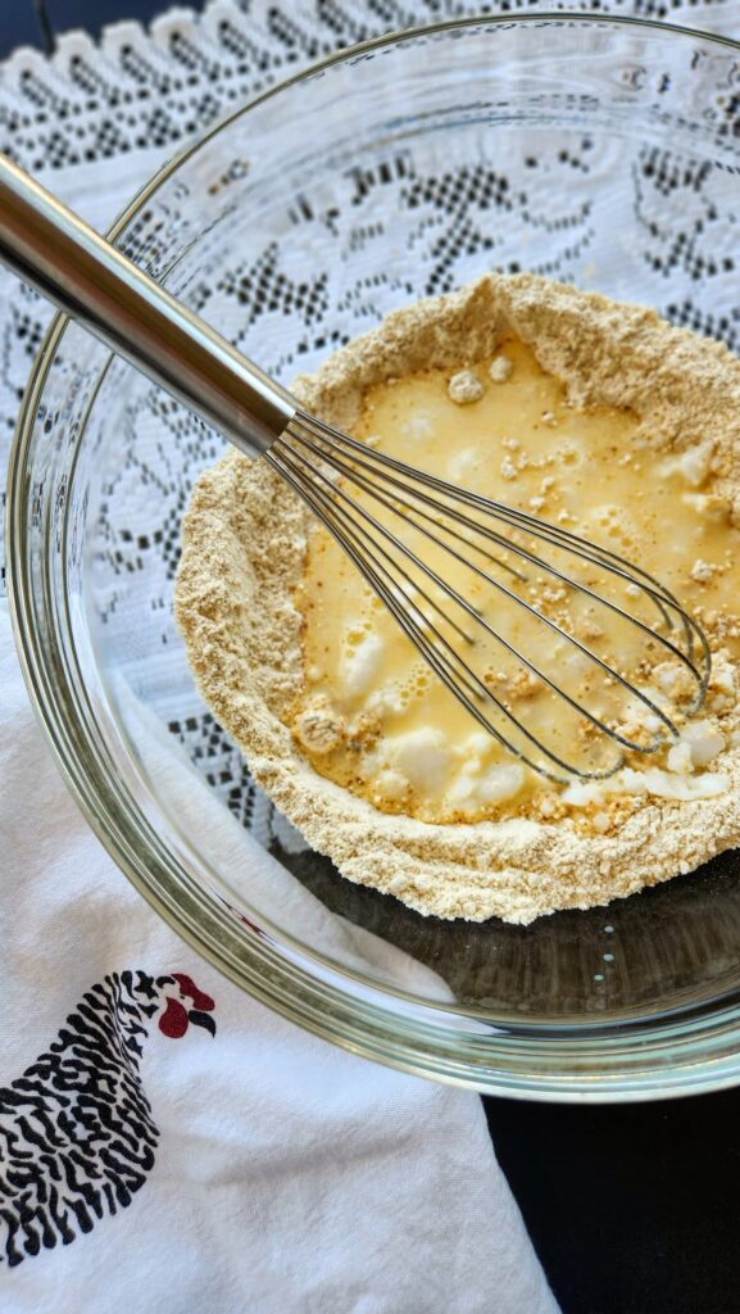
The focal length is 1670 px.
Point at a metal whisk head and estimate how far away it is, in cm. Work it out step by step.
Location: (511, 607)
Opposite edges: (281, 438), (676, 733)
Size in the image = √((676 - 281)² + (733 - 438)²) = 493 px
Real size ≈ 11.5 cm
Depth = focal length · real size / size in the image = 1670 · 11.5 / 493 = 39.0 cm
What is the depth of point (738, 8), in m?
0.420
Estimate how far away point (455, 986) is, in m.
0.376
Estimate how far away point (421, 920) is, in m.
0.381
